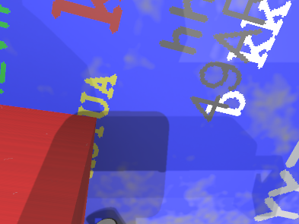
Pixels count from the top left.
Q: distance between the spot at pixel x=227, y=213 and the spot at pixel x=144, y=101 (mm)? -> around 63 millimetres
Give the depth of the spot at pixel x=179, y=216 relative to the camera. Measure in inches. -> around 4.6 inches
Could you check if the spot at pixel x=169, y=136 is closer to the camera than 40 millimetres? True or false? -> false
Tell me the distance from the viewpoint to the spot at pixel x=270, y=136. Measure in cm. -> around 10.4 centimetres
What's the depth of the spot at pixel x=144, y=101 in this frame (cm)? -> around 9.4 centimetres
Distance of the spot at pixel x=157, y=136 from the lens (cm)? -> around 10.0 centimetres
